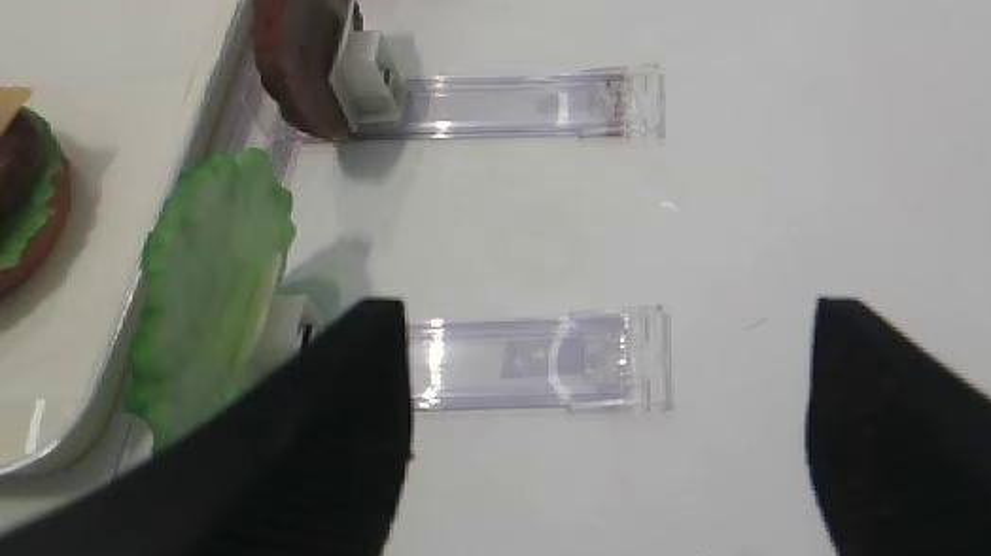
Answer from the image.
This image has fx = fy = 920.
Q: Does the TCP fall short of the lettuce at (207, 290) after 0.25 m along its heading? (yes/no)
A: No.
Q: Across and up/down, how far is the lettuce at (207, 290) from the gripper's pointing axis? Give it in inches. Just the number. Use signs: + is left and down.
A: (4.8, 2.9)
